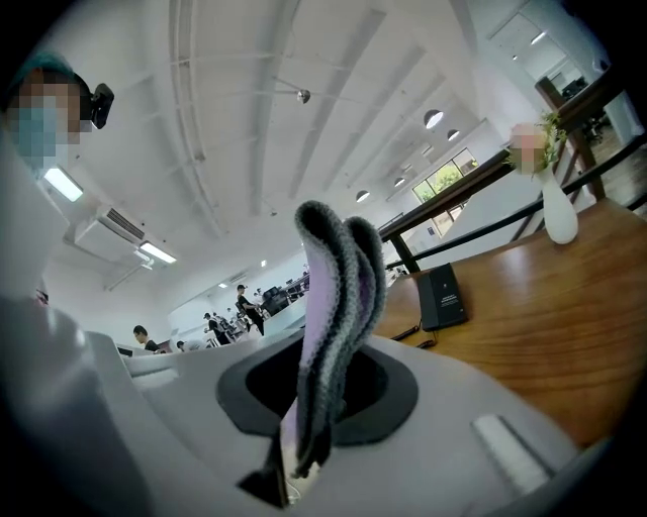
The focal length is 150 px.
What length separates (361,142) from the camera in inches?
167.06

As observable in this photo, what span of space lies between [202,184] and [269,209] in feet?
9.262

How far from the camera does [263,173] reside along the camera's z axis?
3.764 m

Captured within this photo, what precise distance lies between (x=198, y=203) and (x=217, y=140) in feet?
5.614

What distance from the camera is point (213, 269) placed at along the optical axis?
5.287 meters

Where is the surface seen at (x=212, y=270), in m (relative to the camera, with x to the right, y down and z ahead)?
(-4.123, 0.542, 5.281)

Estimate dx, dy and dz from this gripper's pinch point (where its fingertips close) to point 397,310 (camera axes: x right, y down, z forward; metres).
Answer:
(0.341, 0.178, 0.486)

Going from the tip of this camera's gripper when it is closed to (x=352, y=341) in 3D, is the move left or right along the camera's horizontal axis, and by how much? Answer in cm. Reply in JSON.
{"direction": "right", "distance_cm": 2.4}

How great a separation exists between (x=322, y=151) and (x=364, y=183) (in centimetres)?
294.2

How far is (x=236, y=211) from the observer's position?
4.487m

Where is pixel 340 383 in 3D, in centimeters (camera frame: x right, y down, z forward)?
(1.2, 7.0, 7.1)

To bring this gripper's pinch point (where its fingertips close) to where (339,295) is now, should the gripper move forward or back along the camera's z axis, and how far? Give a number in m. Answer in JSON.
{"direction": "back", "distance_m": 0.037}

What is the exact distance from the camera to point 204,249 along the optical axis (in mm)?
4949

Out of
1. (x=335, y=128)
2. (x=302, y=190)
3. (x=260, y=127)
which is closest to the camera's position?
(x=260, y=127)

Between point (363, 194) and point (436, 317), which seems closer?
point (436, 317)

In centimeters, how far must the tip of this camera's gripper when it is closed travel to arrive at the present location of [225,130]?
369.2

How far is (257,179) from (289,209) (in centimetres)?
214.1

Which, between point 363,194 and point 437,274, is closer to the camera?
point 437,274

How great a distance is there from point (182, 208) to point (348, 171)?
5.615 m

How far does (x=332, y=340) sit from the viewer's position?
2.74 inches

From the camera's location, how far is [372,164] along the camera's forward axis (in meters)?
5.429

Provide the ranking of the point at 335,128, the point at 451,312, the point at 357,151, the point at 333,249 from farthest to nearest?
the point at 357,151 > the point at 335,128 > the point at 451,312 > the point at 333,249

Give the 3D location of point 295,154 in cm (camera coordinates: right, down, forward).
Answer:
(-65.2, -282.9, 382.1)

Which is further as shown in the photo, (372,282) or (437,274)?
(437,274)

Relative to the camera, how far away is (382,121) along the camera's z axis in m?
3.548

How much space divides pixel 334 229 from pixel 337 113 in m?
4.625

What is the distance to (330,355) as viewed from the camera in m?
0.069
